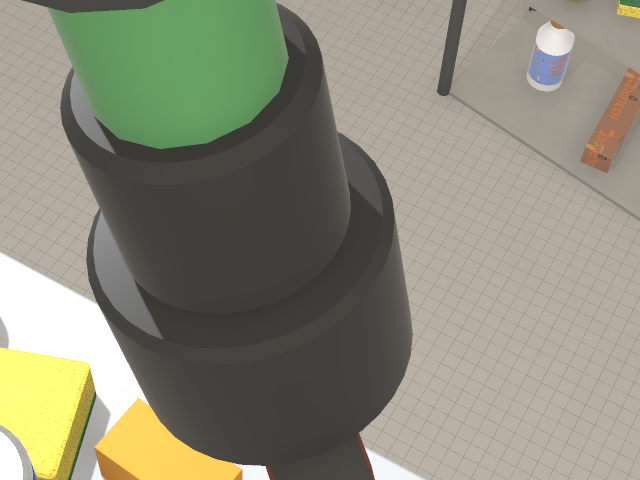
Depth reading at point (394,355)?
1. 30.6 cm
2. 17.7 cm
3. 5.9 cm
4. 10.2 cm
1.
From this vantage point, how far off is point (614,358)?
1. 471.0 cm
2. 287.5 cm
3. 175.6 cm
3.
Give the depth of point (573,283) relative to the camera.
1. 350.0 cm
2. 1287.3 cm
3. 182.5 cm
4. 671.2 cm
3.
Tell me whether point (533,268) is closer to the camera than point (211,396).
1. Yes
2. No
2.
Checking: how far is point (16,371) from my camera right now?
1. 150.9 cm
2. 69.6 cm
2.
is point (18,412) closer than 40 cm to the camera
1. Yes
2. No
2.
Checking: how far is point (18,412) from point (573,283)?
1. 126.4 cm
2. 89.0 cm
1.
